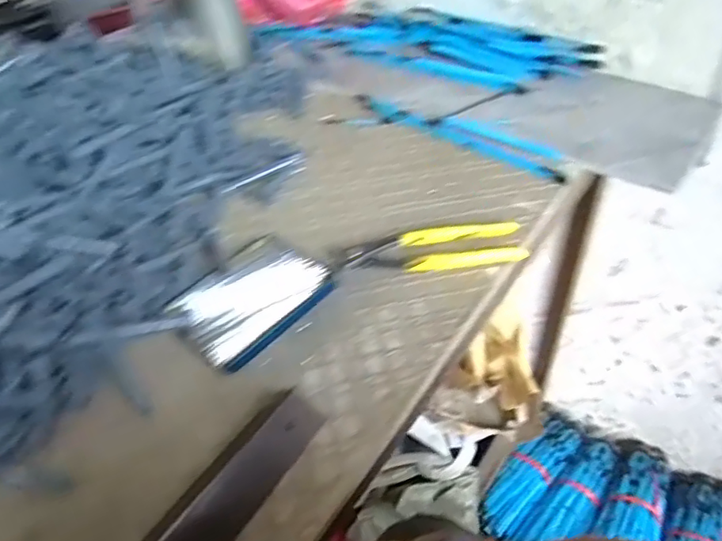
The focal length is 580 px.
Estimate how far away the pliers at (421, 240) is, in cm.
53.6
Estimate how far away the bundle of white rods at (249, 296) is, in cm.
50.2
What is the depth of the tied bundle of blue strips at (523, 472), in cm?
112.8
